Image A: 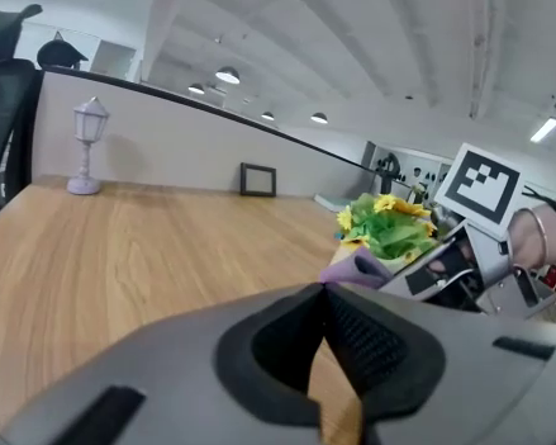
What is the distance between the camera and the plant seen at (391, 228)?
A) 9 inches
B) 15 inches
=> A
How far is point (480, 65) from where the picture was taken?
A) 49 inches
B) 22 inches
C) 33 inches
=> A
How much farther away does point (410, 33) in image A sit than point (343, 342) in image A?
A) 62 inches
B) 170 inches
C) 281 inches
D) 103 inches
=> A
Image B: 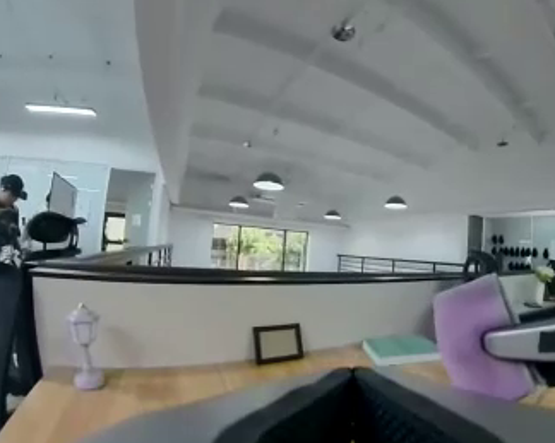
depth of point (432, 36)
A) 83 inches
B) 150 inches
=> A
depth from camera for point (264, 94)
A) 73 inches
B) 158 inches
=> B
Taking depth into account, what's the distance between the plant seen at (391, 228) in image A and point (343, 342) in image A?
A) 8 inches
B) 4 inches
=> A
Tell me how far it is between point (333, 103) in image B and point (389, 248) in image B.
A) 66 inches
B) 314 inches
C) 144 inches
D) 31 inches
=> C
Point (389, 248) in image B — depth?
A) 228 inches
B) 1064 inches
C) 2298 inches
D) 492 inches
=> A
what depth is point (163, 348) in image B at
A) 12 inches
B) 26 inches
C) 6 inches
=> B
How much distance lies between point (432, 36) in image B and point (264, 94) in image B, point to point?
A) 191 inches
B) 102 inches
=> B
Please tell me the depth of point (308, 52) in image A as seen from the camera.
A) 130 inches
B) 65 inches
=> A
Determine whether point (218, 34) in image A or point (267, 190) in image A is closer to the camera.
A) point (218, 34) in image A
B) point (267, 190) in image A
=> B
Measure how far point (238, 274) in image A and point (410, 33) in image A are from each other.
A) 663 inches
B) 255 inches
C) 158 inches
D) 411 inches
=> C
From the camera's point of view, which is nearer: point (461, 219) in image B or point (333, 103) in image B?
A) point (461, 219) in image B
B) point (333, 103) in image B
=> B
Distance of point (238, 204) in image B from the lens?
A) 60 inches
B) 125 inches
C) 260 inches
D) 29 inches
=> C
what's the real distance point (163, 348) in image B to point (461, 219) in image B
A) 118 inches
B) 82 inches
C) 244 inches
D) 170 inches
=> C
